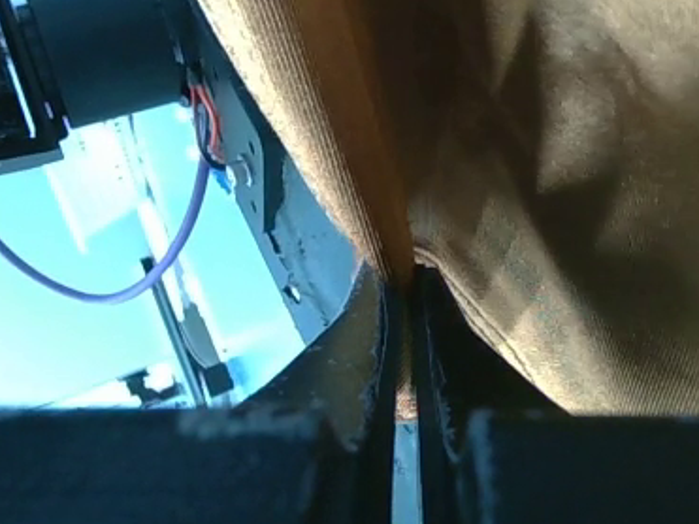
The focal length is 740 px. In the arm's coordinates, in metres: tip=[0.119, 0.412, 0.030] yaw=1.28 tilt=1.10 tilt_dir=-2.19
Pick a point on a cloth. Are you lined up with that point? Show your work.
Cloth: at (611, 16)
Where the gripper would land if lowered vertically: (481, 253)
Offset right in the image ≈ 0.028 m
Offset up in the image ≈ 0.061 m
Image right, in the arm's axes = (cos(yaw), sin(yaw)) = (cos(1.28), sin(1.28)) = (0.287, 0.958)
Image up, in the arm's axes = (-sin(yaw), cos(yaw)) = (-0.958, 0.287)
Move = offset right × image right + offset up × image up = 0.028 × (0.287, 0.958) + 0.061 × (-0.958, 0.287) = (-0.050, 0.044) m
Target = tip + move = (0.119, 0.412) + (-0.050, 0.044) = (0.069, 0.456) m
Distance to move = √((-0.050)² + 0.044²) = 0.067 m
Lined up (within 0.02 m)? 0.067 ≥ 0.02, so no
